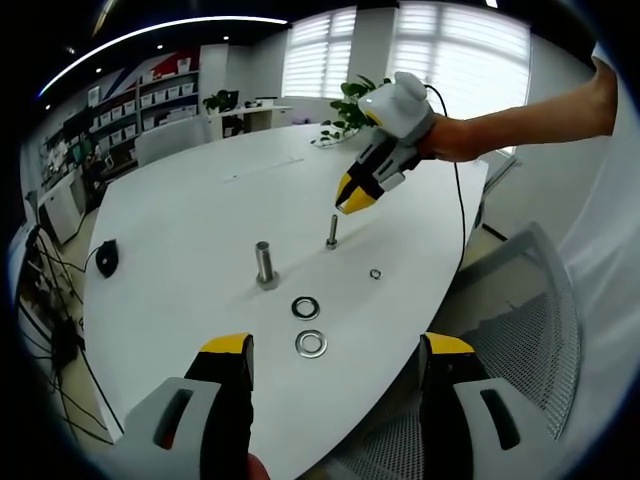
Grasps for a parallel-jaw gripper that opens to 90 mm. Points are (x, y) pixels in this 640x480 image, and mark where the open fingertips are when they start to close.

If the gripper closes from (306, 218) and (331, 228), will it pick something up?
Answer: No

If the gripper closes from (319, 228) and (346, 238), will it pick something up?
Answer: Yes

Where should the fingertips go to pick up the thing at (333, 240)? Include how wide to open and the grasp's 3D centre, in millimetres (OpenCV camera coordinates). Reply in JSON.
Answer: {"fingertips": [[324, 241], [339, 224]], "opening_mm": 53, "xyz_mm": [4, -20, 340]}

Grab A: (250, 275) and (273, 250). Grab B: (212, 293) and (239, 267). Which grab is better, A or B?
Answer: A

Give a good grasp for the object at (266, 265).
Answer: [[249, 255], [281, 273]]

